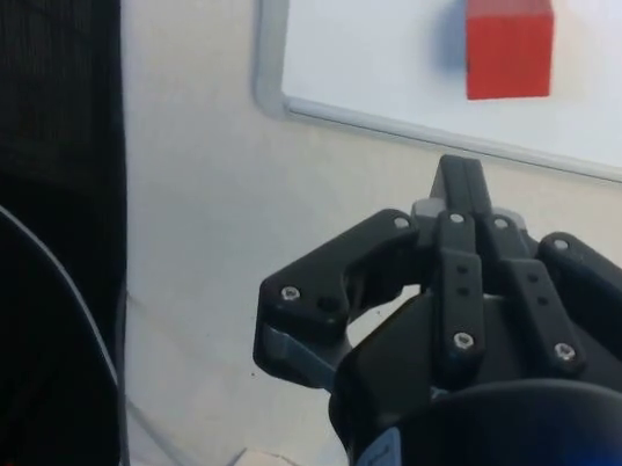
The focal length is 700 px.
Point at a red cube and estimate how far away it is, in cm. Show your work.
Position in the image: (509, 45)
Endpoints: (466, 50), (551, 50)
Span in the image = 551 - 466 = 85 px
Real span ~ 4.8 cm
Depth = focal length * real span / span in the image = 700 * 4.8 / 85 = 39.5 cm
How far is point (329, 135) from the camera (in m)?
0.51
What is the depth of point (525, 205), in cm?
53.4
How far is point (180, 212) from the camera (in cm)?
56.5
